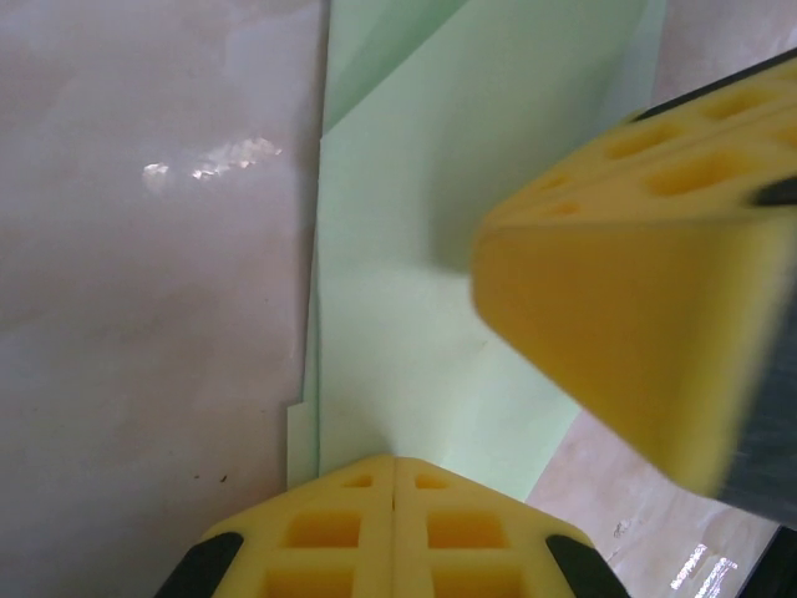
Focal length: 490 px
Vertical TCP aim correction toward the green sheet at 499,94 (wrist cam):
up
lens-to-green sheet at 499,94 distance:
0.09 m
the green sheet at 499,94 left/right from fingers:
right by 0.02 m
